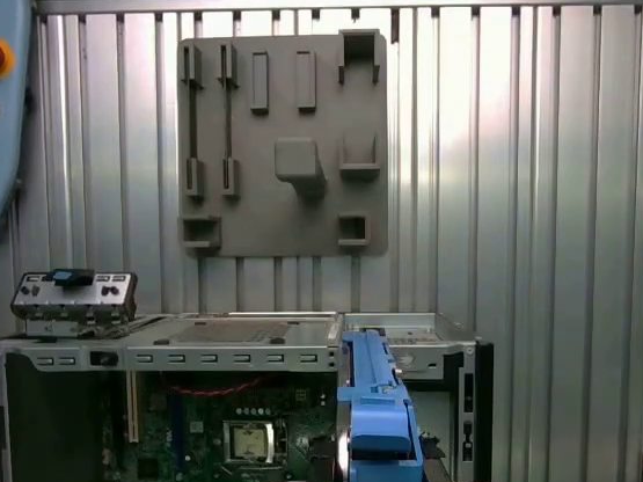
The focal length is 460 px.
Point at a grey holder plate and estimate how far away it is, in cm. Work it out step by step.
Location: (282, 114)
Endpoints: (282, 37), (284, 254)
Apparent size = √((284 - 282)² + (254 - 37)²) = 217 px
Physical size ≈ 21.5 cm
Depth = focal length · physical size / apparent size = 460 · 21.5 / 217 = 45.6 cm
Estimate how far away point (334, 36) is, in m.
0.450
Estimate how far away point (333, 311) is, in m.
0.471
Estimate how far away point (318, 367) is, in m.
0.301
